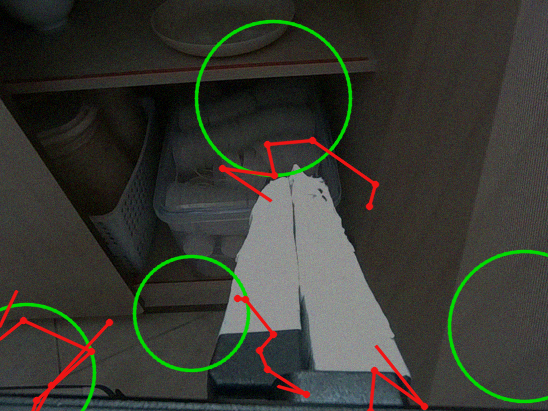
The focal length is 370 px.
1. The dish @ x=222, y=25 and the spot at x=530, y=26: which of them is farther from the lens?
For the dish @ x=222, y=25 versus the spot at x=530, y=26, the deeper object is the dish @ x=222, y=25.
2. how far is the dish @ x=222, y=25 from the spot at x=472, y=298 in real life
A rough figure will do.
The straight-line distance between the spot at x=472, y=298 and the dish @ x=222, y=25 is 19 inches.
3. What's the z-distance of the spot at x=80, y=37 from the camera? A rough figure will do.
The spot at x=80, y=37 sits 21 inches from the camera.
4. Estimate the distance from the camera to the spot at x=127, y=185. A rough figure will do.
The spot at x=127, y=185 appears at a camera distance of 25 inches.
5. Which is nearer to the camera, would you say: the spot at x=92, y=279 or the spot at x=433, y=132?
In the depth comparison of the spot at x=92, y=279 and the spot at x=433, y=132, the closer one is the spot at x=433, y=132.
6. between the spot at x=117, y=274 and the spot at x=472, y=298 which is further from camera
Between the spot at x=472, y=298 and the spot at x=117, y=274, the one that lies farther from the camera is the spot at x=117, y=274.
